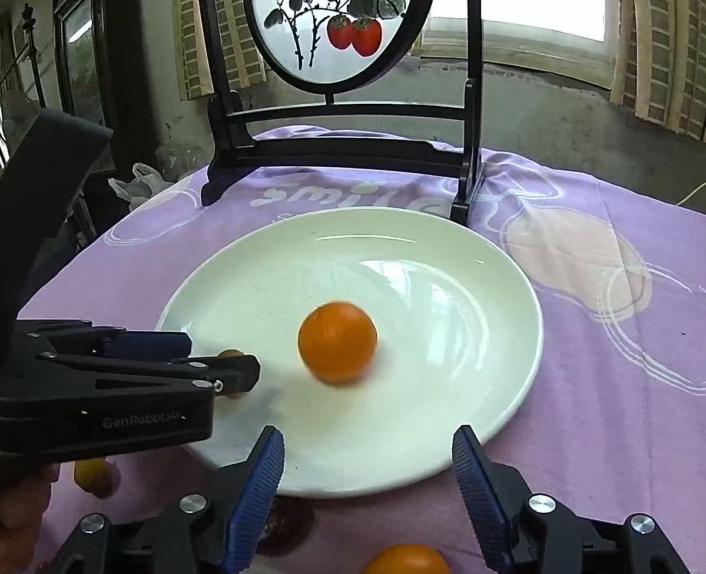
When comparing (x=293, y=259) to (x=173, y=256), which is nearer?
(x=293, y=259)

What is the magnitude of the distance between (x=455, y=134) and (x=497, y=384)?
36.70 inches

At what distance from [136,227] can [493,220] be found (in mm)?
441

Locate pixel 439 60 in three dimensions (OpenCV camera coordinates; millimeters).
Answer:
(222, -625, 832)

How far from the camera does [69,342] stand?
0.135 m

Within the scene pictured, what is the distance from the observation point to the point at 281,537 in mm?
129

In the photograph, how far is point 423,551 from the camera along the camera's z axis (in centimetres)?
11.5

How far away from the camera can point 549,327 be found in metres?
0.231

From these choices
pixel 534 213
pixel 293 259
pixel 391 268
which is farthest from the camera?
pixel 534 213

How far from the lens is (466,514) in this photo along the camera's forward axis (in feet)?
0.474

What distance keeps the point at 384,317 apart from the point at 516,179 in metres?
0.302

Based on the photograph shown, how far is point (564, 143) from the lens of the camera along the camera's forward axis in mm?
812

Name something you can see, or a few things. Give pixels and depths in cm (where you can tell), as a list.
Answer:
- round painted screen [338,10]
- dark wooden stand [343,135]
- white plate [426,411]: 18.7 cm
- purple tablecloth [662,306]: 22.6 cm
- dark round fruit [285,523]: 13.3 cm

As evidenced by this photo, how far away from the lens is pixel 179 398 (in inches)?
3.96

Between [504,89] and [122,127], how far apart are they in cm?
137.4

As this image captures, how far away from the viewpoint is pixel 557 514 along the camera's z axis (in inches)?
2.35

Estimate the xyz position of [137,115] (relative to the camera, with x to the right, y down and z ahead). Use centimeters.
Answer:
(-90.2, -76.0, 121.7)

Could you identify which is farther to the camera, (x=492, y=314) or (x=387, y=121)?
(x=387, y=121)
